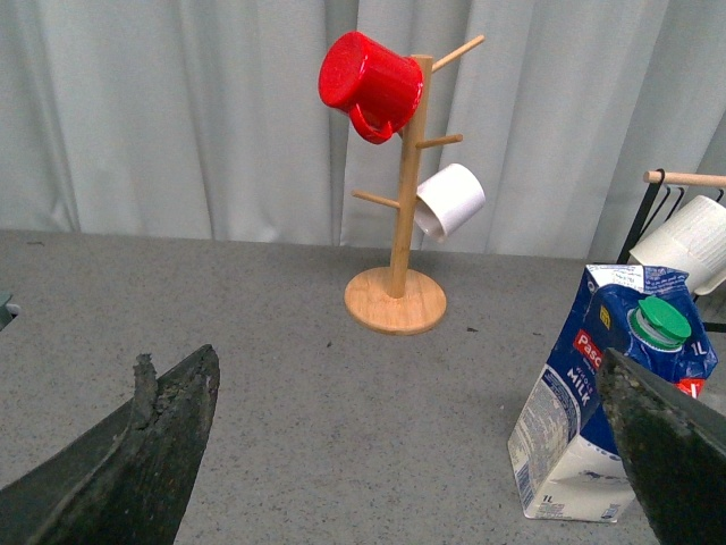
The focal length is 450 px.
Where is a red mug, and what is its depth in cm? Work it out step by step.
Position in the image: (365, 78)
Edges: (322, 65), (414, 112)
Apparent span = sqrt((414 - 322)^2 + (112 - 65)^2) = 103 px
True span: about 9.2 cm
Depth = focal length * true span / apparent span = 450 * 9.2 / 103 = 40.2 cm
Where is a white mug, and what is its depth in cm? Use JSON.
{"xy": [450, 200], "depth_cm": 49.5}
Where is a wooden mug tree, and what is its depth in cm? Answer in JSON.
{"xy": [401, 227], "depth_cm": 51.0}
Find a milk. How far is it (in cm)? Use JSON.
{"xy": [576, 384], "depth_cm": 31.6}
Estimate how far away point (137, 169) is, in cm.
62.8
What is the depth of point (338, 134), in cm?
60.7
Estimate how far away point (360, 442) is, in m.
0.41
